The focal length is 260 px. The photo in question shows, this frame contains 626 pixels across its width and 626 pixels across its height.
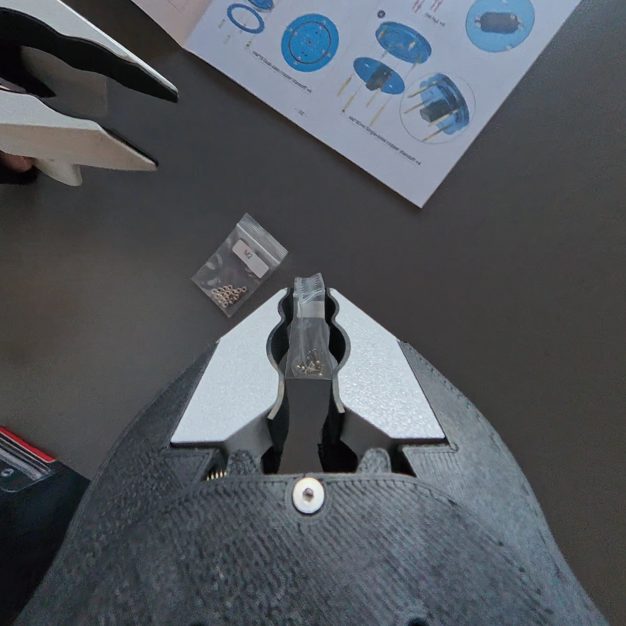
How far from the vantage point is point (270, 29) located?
7.23 inches

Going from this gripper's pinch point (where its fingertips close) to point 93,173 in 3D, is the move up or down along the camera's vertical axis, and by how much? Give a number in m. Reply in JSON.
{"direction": "up", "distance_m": 0.093}

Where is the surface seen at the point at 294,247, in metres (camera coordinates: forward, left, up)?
(0.180, 0.013, 0.045)

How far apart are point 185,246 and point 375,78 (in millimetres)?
173

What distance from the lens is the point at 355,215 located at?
0.576 ft

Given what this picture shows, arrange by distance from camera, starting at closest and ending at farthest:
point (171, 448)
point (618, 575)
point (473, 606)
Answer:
point (473, 606), point (171, 448), point (618, 575)

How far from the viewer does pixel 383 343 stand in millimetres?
95

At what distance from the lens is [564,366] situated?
157 mm

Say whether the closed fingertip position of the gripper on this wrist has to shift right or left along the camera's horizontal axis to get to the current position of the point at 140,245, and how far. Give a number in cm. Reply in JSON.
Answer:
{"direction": "left", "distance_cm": 12.6}

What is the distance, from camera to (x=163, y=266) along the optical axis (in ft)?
0.629

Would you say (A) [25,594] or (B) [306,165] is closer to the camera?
(B) [306,165]

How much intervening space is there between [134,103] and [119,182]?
0.060 m

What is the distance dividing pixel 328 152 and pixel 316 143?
0.035ft

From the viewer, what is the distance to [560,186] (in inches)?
6.30

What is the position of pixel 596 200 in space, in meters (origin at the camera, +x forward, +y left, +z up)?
(0.157, -0.170, 0.067)

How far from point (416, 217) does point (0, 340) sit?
32.6 cm

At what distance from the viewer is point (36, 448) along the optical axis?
200mm

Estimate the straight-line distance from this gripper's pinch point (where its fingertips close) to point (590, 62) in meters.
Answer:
0.219

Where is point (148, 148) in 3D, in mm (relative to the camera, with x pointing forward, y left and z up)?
(194, 122, 122)

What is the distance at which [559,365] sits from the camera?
0.158 metres

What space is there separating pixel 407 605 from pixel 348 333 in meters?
0.070

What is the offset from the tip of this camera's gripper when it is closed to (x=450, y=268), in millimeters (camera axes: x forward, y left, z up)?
(14, -89, 15)

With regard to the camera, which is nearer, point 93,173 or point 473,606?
point 473,606

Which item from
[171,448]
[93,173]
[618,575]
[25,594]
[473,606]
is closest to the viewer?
[473,606]

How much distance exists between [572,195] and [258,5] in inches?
9.62

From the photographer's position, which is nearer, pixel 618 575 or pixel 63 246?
pixel 618 575

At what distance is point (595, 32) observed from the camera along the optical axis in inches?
6.26
